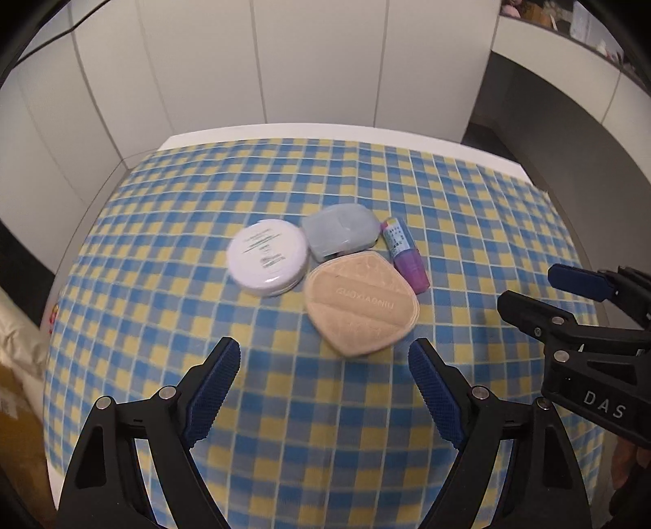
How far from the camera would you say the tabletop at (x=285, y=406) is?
The tabletop at (x=285, y=406) sits about 5.0in away.

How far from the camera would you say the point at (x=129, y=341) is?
The point at (x=129, y=341) sits about 5.5in away.

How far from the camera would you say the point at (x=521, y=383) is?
The point at (x=521, y=383) sits about 5.0in away.

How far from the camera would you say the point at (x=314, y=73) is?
The point at (x=314, y=73) sits about 28.4in away.

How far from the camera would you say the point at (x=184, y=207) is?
The point at (x=184, y=207) sits about 8.1in away.

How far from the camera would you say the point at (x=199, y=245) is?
The point at (x=199, y=245) sits about 7.2in away.

